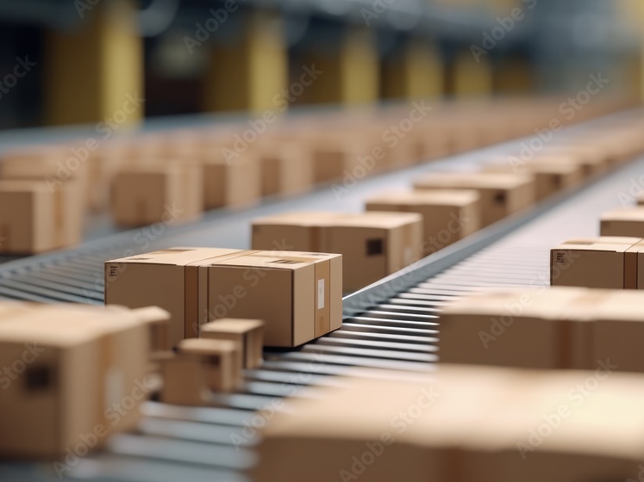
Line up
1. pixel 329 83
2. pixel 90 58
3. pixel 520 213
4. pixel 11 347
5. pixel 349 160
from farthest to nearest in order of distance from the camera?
pixel 329 83 → pixel 90 58 → pixel 349 160 → pixel 520 213 → pixel 11 347

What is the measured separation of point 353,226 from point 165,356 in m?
2.36

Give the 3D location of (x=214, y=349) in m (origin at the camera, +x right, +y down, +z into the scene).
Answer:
(-0.38, 0.38, 3.90)

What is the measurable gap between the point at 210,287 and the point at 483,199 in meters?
4.54

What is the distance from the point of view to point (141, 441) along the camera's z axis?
3.49 metres

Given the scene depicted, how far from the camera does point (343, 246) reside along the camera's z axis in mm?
6098

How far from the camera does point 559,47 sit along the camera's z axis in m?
34.6

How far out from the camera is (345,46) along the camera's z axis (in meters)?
23.9

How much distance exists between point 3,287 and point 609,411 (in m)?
4.51

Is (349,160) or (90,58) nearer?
(349,160)

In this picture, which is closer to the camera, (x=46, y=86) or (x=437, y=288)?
(x=437, y=288)

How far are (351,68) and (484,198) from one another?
16112 millimetres

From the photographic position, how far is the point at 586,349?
360cm

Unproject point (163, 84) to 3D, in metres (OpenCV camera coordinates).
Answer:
(-2.94, -2.90, 20.76)

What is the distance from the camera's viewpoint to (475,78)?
33.8 m

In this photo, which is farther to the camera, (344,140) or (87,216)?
(344,140)

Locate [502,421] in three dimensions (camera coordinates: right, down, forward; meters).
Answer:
(0.40, 0.40, 2.50)

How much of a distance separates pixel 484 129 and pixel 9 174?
10168 mm

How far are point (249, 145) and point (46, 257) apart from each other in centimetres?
578

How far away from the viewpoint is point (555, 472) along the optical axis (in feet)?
7.61

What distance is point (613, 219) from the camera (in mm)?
6188

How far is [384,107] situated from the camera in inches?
1068

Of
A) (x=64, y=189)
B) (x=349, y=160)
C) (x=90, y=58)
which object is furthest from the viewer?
(x=90, y=58)
